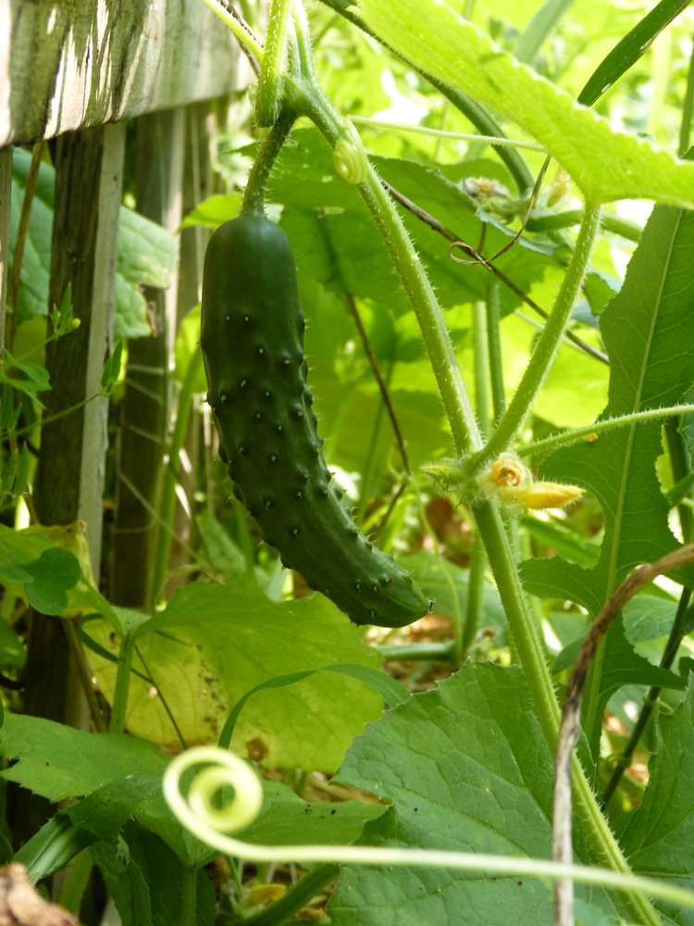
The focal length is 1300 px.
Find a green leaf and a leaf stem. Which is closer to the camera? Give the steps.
Green leaf: pixel (242, 659), depth ≈ 49.3 cm
Leaf stem: pixel (545, 341), depth ≈ 37.5 cm
Compare the depths: 37.5 < 49.3
Closer: leaf stem
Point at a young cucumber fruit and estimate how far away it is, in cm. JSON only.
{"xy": [286, 426], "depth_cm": 38.0}
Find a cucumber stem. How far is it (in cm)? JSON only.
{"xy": [266, 164], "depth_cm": 37.8}
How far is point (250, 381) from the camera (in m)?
0.373
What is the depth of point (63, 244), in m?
0.484
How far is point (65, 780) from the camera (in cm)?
38.8
